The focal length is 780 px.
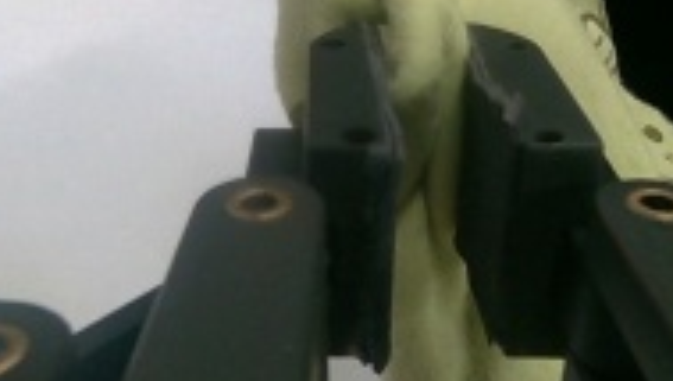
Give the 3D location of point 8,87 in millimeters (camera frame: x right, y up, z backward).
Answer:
(-135, 43, -321)

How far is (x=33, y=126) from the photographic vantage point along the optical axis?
31.3 centimetres

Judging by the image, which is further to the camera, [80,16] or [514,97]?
[80,16]

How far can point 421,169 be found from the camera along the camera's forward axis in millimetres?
107

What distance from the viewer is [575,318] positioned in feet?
0.286

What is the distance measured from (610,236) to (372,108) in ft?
0.106

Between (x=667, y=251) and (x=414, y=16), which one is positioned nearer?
(x=667, y=251)

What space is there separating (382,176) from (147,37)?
0.316 m

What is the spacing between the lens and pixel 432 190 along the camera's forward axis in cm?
10.8

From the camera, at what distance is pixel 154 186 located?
0.320 metres

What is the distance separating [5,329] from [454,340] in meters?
0.062

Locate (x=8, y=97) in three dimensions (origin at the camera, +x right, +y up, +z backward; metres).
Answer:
(-0.133, 0.038, -0.318)

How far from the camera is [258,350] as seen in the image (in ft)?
0.201

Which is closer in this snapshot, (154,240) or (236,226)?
(236,226)

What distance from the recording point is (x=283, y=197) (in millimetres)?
81

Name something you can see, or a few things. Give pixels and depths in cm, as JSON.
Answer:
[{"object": "fabric", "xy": [446, 5], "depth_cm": 11.5}]

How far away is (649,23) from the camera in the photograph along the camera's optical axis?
3.441 ft

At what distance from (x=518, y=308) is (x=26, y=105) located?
0.275 metres
